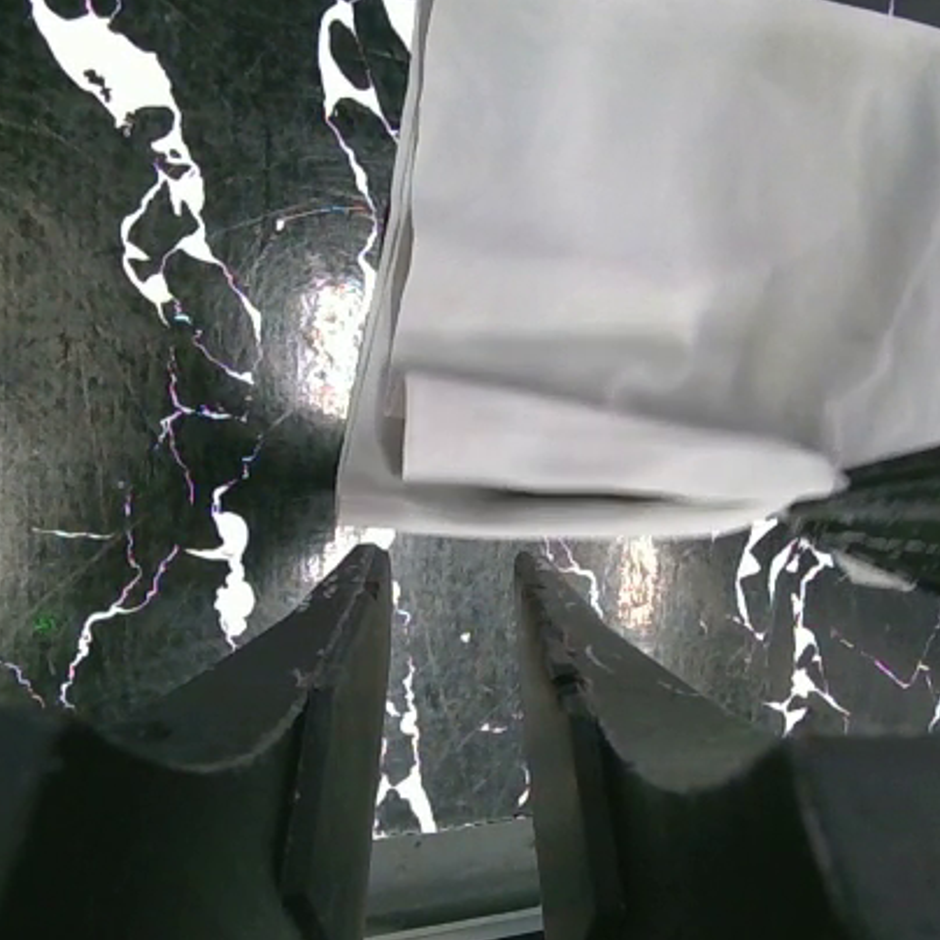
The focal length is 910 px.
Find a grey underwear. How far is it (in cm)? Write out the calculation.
Pixel: (745, 254)
Opposite edges: (737, 528), (823, 3)
Apparent span = √((823 − 737)² + (528 − 3)²) = 532 px
True span ≈ 13.3 cm
Depth = focal length × true span ÷ apparent span = 910 × 13.3 ÷ 532 = 22.8 cm
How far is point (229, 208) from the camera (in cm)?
18.8
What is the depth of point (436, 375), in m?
0.21
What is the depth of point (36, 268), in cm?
17.8
